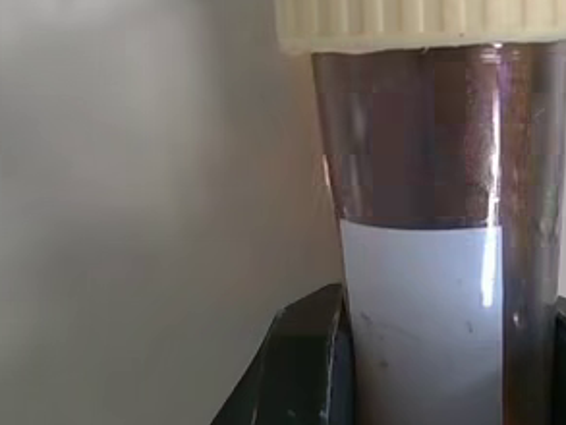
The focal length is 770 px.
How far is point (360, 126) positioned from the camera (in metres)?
0.075

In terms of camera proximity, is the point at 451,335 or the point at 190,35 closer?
the point at 451,335

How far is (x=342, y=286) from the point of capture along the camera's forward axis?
3.43 inches

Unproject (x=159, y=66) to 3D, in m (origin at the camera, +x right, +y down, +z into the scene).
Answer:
(-0.015, -0.018, 0.098)

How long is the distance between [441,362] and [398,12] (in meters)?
0.034

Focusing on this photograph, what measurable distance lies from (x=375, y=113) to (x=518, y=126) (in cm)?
1.4

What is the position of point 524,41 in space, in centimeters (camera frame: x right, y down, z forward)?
(2.2, -1.6, 6.9)

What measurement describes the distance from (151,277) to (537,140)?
54mm

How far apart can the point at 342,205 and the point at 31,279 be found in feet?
0.153

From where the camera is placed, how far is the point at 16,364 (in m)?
0.107

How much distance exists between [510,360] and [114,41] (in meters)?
0.060

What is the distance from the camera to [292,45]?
0.076 meters

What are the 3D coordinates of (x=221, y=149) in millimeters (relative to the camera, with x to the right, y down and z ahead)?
(-8, -8, 100)

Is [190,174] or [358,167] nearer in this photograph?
[358,167]

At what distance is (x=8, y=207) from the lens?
10.2 cm

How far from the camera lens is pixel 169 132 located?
0.326ft

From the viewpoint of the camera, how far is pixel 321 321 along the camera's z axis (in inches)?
3.20

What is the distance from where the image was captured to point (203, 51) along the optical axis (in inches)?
3.84

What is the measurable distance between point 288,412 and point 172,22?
52mm

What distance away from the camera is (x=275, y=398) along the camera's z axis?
0.070m

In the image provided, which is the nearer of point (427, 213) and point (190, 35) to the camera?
point (427, 213)
